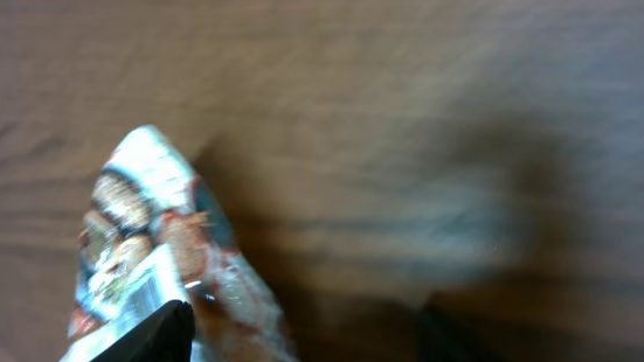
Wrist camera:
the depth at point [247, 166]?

128 mm.

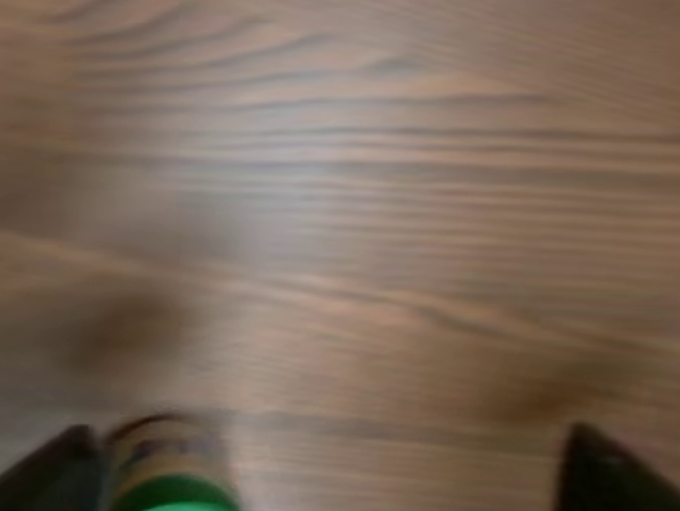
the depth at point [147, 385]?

295 mm.

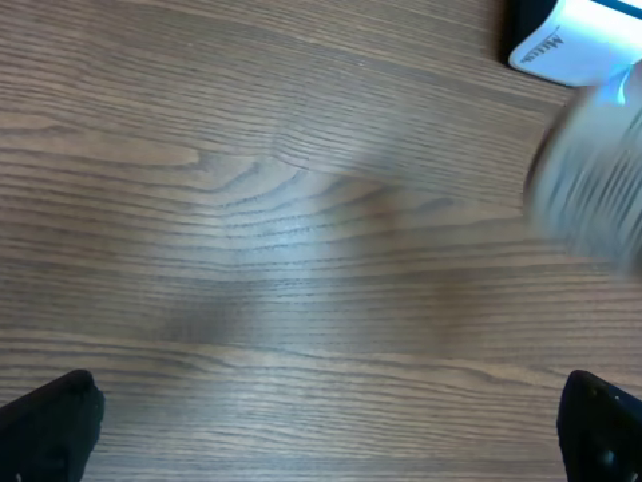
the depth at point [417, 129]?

322 mm.

